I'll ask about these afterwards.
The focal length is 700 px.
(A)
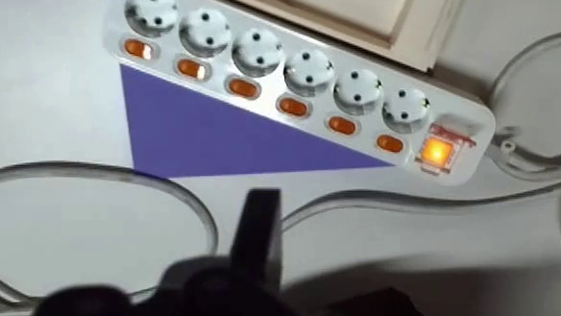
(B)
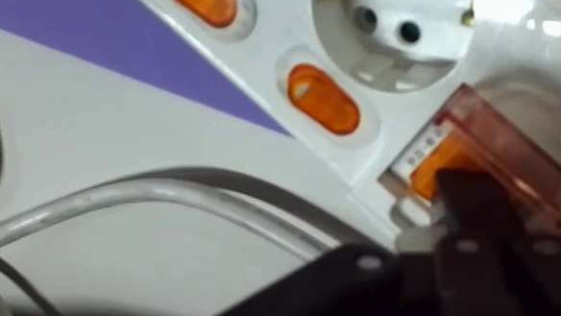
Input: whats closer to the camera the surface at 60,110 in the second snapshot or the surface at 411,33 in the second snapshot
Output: the surface at 411,33 in the second snapshot
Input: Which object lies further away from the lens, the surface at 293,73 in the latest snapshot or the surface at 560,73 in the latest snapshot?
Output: the surface at 293,73 in the latest snapshot
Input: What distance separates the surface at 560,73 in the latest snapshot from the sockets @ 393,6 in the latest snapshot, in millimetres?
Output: 49 millimetres
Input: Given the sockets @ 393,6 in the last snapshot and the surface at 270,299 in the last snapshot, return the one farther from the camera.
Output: the sockets @ 393,6 in the last snapshot
